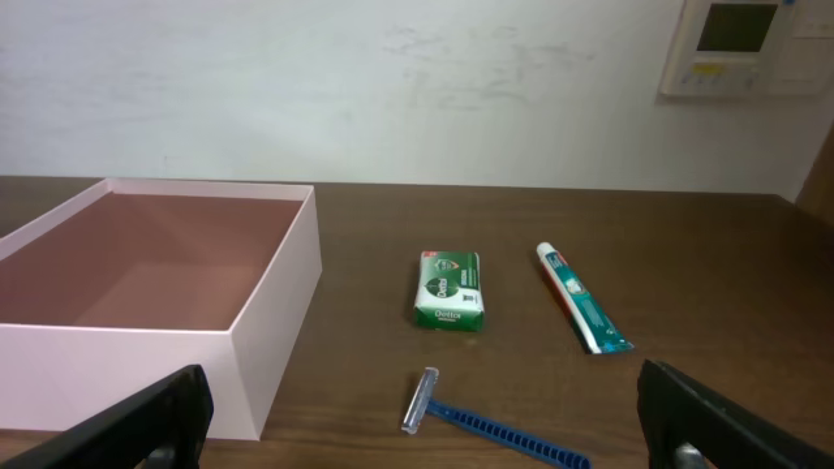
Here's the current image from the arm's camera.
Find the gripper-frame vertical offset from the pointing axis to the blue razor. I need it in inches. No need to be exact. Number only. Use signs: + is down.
6
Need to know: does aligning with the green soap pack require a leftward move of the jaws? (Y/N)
N
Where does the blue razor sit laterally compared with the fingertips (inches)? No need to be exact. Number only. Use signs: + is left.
-2
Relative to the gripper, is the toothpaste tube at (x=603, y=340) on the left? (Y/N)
N
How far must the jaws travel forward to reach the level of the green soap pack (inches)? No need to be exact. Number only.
9
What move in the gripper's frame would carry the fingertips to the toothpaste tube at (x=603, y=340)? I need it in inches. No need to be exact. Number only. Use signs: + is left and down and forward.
-6, 6, 8
